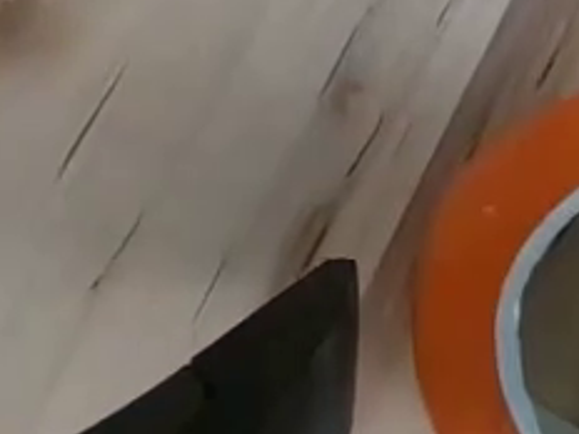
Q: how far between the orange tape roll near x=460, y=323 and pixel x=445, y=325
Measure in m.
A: 0.002
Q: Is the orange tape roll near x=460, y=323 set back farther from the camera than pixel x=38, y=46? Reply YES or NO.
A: NO
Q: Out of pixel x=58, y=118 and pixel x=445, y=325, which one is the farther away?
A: pixel x=58, y=118
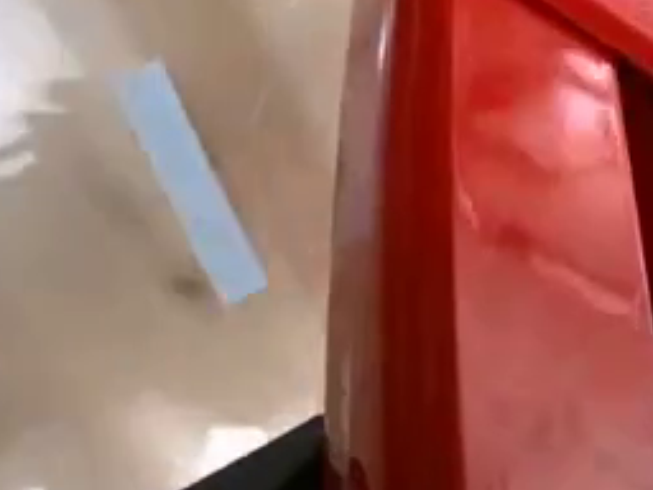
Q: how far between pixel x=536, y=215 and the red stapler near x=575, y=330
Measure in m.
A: 0.010
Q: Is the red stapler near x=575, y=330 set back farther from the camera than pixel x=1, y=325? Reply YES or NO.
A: NO
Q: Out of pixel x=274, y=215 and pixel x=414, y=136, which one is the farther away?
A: pixel x=274, y=215
